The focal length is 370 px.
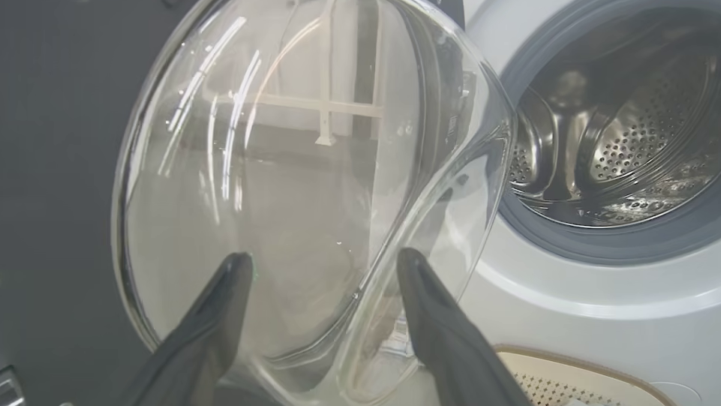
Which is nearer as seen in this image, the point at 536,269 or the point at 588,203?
the point at 536,269

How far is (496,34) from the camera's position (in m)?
0.398

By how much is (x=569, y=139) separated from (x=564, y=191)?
11.2 cm

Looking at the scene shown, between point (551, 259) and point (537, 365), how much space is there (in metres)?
0.172

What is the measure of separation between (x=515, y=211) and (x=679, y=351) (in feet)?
0.976

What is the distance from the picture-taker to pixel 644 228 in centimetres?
47.9

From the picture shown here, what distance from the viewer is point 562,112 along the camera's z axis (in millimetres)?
720

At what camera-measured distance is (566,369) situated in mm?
562

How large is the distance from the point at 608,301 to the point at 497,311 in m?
0.143

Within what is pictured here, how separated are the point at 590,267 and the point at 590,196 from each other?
0.316 metres

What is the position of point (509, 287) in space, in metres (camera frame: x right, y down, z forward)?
(0.206, 0.118, 0.542)

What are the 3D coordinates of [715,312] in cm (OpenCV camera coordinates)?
(43.6, 13.5, 47.6)

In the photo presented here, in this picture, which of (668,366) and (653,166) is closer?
(668,366)

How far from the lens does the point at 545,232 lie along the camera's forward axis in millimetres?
499

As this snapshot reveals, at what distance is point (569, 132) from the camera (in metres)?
0.730

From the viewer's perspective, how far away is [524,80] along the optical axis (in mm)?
413

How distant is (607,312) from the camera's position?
0.525 m

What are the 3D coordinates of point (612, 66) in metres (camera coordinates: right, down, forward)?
(0.430, -0.234, 0.656)

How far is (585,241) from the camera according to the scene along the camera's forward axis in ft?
1.640

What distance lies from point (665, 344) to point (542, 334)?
0.495 feet
